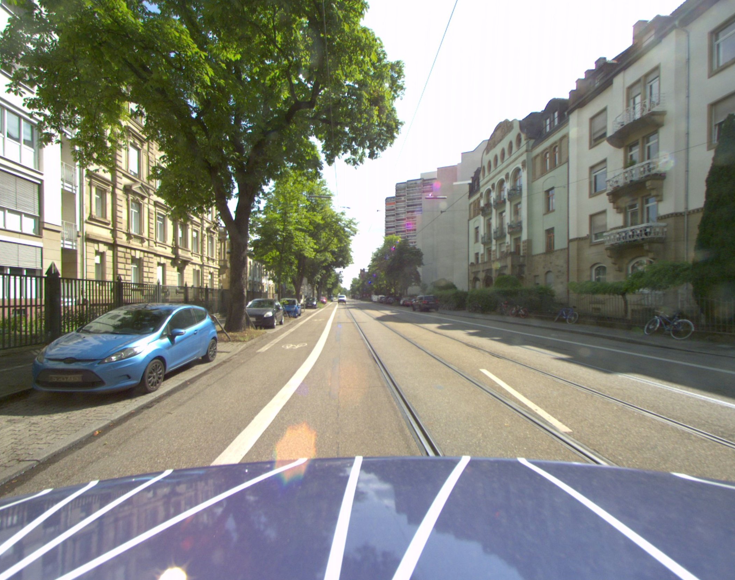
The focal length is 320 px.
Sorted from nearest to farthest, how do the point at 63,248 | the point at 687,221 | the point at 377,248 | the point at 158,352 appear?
the point at 158,352 → the point at 63,248 → the point at 687,221 → the point at 377,248

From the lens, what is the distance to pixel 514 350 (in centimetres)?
965

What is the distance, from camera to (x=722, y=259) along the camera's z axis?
10606mm

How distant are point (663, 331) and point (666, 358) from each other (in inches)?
161

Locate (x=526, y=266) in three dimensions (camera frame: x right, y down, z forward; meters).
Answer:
(14.92, -2.18, 30.27)

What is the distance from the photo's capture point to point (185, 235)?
92.1 ft

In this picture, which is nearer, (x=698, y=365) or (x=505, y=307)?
(x=698, y=365)

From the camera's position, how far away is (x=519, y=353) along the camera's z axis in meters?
9.05

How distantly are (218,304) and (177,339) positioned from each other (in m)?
16.3

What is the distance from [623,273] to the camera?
800 inches

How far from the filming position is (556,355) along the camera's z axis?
9.08 metres

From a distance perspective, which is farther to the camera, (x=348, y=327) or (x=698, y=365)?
(x=348, y=327)

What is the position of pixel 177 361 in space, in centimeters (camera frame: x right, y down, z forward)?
(-375, 141, 611)

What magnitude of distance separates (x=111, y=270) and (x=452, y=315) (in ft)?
79.7

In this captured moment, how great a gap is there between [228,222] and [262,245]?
9592 mm

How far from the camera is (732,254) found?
1044 centimetres

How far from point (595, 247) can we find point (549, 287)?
13.3 ft

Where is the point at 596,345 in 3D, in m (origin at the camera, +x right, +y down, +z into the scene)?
(7.86, 1.91, 11.06)

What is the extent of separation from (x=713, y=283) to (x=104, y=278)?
92.3ft

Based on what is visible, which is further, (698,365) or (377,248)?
(377,248)

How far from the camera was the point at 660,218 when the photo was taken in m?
18.0

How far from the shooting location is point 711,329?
11978mm

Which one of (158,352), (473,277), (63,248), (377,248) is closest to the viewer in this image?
(158,352)
